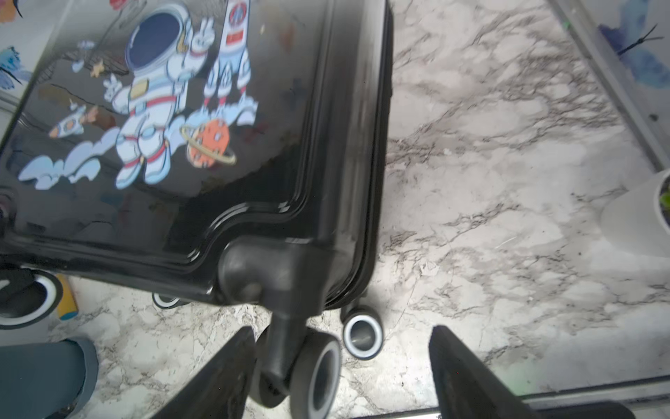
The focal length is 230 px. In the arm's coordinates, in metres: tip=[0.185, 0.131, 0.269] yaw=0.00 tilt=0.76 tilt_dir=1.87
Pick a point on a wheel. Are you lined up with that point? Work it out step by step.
Wheel: pixel (361, 350)
Going straight down, the gripper lands at: (385, 293)
Error right in the image ~ -0.033 m
Error up in the image ~ -0.066 m
Image right, in the arm's axes = (cos(yaw), sin(yaw)) = (cos(0.00), sin(0.00)) = (1.000, 0.000)
Image up, in the arm's axes = (-sin(yaw), cos(yaw)) = (0.000, 1.000)
Move = error right * image right + error up * image up = -0.033 * (1.000, 0.000) + (-0.066) * (0.000, 1.000) = (-0.033, -0.066) m
Target = tip + move = (0.185, 0.131) + (-0.033, -0.066) = (0.152, 0.065) m
Distance to move = sqrt((-0.033)**2 + (-0.066)**2) = 0.074 m
Lined up (within 0.02 m)? 0.074 >= 0.02, so no
